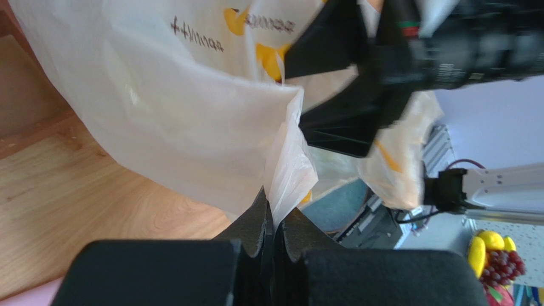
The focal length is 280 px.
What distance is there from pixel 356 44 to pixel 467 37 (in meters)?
0.083

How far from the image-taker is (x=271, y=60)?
22.1 cm

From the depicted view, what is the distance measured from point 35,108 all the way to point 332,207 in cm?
40.0

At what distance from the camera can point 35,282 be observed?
240 mm

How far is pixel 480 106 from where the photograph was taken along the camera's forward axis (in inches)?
28.94

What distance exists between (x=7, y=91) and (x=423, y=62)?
1.053 feet

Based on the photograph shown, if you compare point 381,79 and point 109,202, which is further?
point 109,202

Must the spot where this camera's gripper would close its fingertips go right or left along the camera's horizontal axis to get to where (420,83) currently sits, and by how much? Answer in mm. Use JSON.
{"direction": "right", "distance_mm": 78}

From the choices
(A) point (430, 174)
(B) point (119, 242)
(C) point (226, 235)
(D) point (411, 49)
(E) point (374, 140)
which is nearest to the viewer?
(B) point (119, 242)

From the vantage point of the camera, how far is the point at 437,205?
0.569 m

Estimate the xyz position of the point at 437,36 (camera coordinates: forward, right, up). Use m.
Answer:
(0.152, 0.090, 0.066)

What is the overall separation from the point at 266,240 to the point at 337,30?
182mm

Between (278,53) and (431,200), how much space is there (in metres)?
0.518

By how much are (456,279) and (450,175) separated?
0.612 m

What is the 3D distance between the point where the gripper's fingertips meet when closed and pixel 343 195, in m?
0.358

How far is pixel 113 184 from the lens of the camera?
282 millimetres

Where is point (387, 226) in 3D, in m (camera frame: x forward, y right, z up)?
(0.583, 0.237, -0.151)

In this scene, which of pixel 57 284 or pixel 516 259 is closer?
pixel 57 284

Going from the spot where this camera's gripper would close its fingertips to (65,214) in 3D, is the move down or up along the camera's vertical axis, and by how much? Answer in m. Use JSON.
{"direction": "down", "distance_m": 0.036}

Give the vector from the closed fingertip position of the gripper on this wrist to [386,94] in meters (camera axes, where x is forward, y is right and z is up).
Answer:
(0.004, 0.062, 0.053)

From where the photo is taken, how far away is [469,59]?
0.526 feet

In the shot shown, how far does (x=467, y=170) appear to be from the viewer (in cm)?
52.1

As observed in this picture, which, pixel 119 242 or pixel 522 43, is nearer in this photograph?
pixel 119 242

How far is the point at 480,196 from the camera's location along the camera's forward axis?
1.607ft

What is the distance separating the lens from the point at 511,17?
159mm

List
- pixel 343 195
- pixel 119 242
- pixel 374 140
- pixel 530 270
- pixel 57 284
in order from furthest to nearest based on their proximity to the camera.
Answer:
pixel 530 270 > pixel 343 195 > pixel 57 284 > pixel 374 140 > pixel 119 242

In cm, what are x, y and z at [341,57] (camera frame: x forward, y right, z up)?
(23.0, 5.5, 8.2)
